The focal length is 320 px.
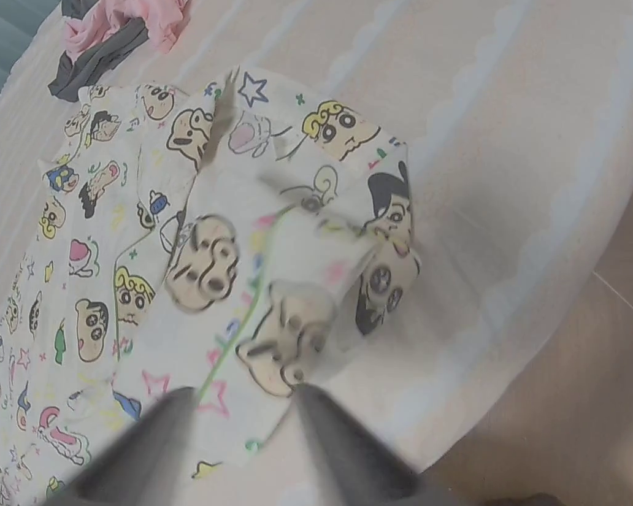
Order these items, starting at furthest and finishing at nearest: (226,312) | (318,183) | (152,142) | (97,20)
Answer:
1. (97,20)
2. (152,142)
3. (318,183)
4. (226,312)

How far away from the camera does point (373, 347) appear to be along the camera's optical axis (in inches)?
6.01

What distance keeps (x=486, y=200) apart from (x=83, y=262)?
307 millimetres

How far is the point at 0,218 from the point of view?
368 mm

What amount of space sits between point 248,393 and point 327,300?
5.6 centimetres

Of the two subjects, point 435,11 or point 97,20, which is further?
point 97,20

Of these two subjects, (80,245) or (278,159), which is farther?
(80,245)

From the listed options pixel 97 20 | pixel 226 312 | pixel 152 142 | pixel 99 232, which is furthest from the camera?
pixel 97 20

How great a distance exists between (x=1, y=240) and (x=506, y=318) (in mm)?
621

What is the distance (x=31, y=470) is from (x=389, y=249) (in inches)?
15.10

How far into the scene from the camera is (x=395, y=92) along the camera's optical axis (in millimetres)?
179

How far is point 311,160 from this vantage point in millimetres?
182

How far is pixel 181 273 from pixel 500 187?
0.17 meters

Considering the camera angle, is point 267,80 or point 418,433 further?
point 267,80

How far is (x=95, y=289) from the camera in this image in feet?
0.74

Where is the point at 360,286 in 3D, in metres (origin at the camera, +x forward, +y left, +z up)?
(0.140, -0.019, -0.014)

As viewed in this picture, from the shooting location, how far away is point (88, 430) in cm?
18.6

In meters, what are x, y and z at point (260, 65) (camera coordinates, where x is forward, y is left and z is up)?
(0.221, 0.038, 0.146)

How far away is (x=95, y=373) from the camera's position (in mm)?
204

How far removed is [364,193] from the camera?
0.16 metres

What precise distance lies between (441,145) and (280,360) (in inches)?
5.30

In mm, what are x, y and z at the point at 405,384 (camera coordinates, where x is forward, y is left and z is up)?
(148, -44, -61)

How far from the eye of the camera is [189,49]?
263mm
